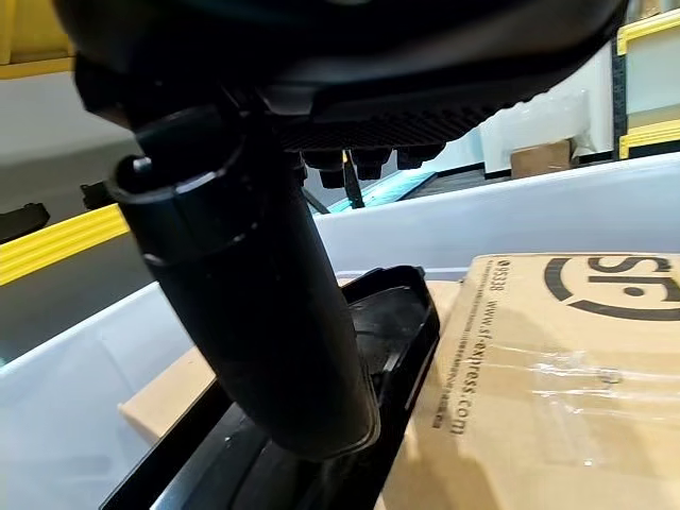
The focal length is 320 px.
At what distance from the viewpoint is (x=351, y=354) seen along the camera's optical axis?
0.230 feet

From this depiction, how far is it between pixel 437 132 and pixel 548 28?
2.6 centimetres

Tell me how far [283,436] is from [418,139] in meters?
0.073

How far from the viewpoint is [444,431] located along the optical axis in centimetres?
14.2

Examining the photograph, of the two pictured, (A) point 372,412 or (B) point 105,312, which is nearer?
(A) point 372,412

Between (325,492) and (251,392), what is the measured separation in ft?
0.315

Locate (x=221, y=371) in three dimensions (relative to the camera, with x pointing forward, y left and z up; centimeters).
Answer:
(6.4, 2.3, -2.1)

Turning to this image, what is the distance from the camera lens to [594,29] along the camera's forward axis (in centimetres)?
4.3

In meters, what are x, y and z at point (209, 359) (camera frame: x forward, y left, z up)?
(0.063, 0.025, -0.019)

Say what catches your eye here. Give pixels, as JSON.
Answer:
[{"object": "printed carton", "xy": [553, 361]}]

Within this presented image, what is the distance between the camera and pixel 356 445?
3.11 inches

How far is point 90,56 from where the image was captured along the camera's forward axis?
4.3 cm

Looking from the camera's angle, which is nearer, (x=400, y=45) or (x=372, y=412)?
(x=400, y=45)

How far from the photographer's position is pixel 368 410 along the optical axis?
79 millimetres

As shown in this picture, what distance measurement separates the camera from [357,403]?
7.4 cm

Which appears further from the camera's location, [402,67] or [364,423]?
[364,423]

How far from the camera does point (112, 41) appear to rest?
4.1 centimetres

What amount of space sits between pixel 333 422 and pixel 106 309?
1.232 feet
